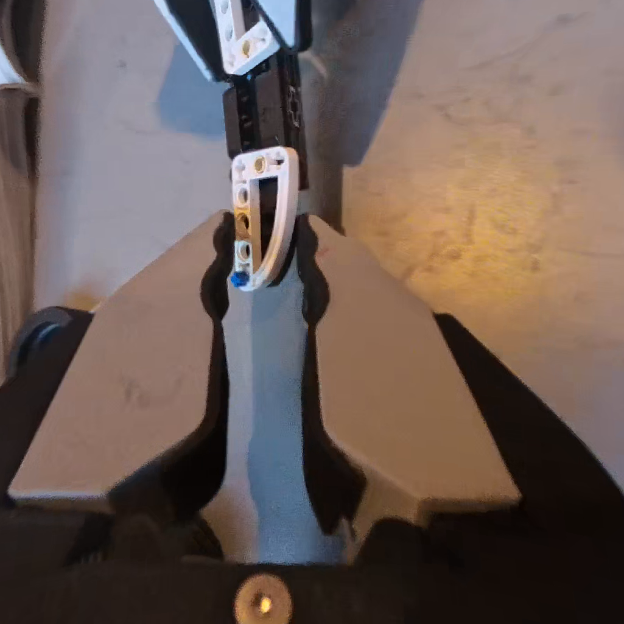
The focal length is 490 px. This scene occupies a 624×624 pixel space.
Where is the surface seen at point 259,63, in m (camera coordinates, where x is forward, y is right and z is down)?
(0.131, -0.015, -0.071)

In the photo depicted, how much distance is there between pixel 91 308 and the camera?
19.6cm

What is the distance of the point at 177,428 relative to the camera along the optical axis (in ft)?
0.239

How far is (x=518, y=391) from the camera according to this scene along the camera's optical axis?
0.084 metres

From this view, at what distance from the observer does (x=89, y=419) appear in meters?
0.073

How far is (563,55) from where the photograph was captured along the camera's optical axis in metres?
0.141

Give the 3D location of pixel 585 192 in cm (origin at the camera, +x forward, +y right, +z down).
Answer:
(13.5, 7.2, -3.3)

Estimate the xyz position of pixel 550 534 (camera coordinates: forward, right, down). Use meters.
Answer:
(0.066, 0.028, 0.026)

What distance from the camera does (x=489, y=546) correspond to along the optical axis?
6.4cm

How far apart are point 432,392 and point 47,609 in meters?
0.058

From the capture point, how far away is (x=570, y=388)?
0.132 m

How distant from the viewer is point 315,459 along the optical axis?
78 millimetres

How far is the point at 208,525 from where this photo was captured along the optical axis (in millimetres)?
164
